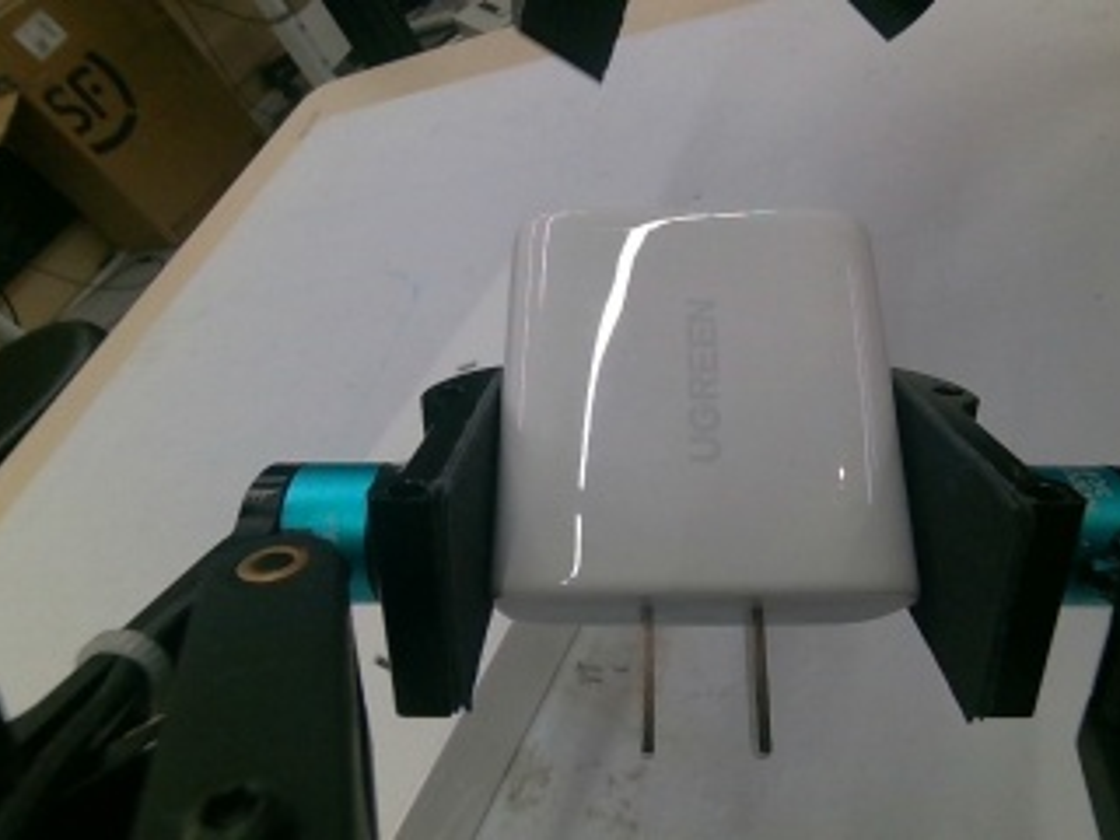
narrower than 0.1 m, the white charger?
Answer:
Yes.
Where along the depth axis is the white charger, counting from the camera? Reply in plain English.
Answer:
Looking through the camera, the white charger is about 0.094 m away.
